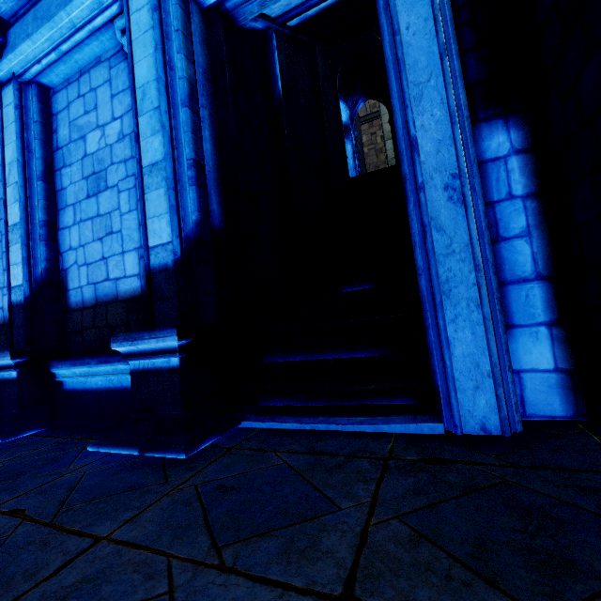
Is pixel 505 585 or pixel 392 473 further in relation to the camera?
pixel 392 473

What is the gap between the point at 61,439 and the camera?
3.78m

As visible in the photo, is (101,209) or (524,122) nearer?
(524,122)

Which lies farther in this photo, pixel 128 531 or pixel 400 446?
pixel 400 446

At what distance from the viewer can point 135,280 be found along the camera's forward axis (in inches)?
166

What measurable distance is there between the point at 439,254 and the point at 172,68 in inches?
152

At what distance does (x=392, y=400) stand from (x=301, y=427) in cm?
97

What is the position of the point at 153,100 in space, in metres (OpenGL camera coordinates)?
(-1.78, 2.42, -3.64)

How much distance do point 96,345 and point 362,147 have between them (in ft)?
59.9

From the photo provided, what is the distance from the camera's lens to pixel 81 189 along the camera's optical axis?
475 cm

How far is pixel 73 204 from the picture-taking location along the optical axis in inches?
189

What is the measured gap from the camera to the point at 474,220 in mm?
2531

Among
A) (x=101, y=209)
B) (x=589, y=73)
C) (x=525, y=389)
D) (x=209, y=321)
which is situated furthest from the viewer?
(x=101, y=209)

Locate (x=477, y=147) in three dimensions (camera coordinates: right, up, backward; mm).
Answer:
(1689, 1456, -2867)

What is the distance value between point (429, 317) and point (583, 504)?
1.50 metres

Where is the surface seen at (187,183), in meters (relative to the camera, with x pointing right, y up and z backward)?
(-1.34, 1.39, -3.56)

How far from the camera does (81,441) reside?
356 centimetres

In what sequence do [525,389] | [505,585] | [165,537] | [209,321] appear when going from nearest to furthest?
[505,585]
[165,537]
[525,389]
[209,321]

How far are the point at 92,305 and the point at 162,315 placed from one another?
6.32 ft

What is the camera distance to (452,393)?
2551mm

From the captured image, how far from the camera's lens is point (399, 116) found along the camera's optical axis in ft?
9.38

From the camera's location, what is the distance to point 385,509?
5.50 feet

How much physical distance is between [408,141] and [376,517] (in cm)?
298
